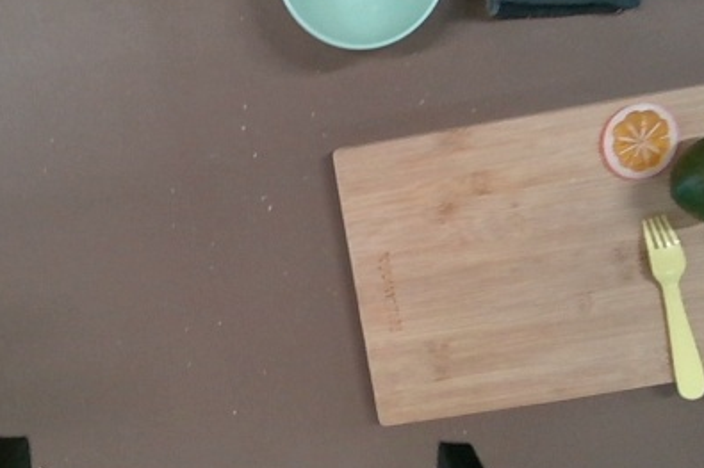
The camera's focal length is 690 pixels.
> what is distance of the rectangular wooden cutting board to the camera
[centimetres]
55.8 cm
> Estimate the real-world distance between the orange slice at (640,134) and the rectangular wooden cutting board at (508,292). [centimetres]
15.8 cm
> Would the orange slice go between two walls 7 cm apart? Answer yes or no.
yes
